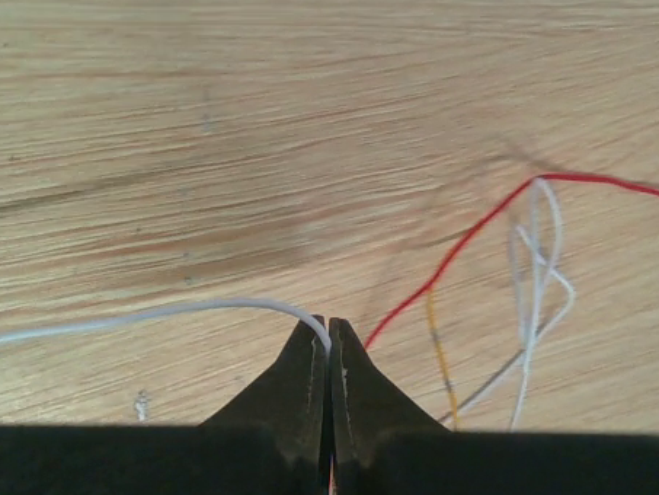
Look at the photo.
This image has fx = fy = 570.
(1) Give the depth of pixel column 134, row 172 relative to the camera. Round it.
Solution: 14 centimetres
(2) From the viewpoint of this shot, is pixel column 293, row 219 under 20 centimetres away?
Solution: yes
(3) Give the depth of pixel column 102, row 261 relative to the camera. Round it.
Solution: 15 centimetres
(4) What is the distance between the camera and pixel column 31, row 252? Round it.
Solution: 14 centimetres
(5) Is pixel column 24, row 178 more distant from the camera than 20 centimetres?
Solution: no
